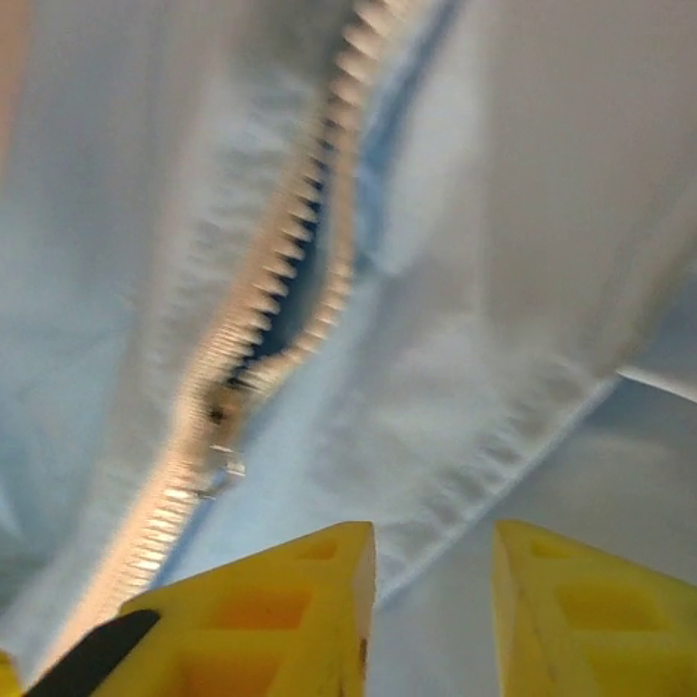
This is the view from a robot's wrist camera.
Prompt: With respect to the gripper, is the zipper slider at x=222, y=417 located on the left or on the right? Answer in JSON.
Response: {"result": "left"}

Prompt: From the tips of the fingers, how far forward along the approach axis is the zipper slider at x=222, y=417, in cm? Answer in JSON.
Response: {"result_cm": 3.7}

